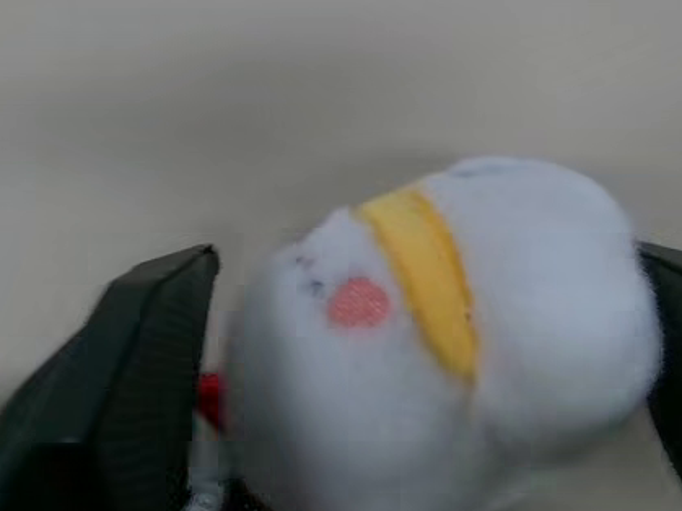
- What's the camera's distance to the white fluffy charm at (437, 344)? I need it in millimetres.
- The camera sees the white fluffy charm at (437, 344) at a depth of 76 millimetres.
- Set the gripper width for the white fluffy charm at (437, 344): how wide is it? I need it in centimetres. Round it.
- To grasp the white fluffy charm at (437, 344), the gripper must open about 4 centimetres.
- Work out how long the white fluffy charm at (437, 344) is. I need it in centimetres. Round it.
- The longest visible dimension of the white fluffy charm at (437, 344) is 6 centimetres.
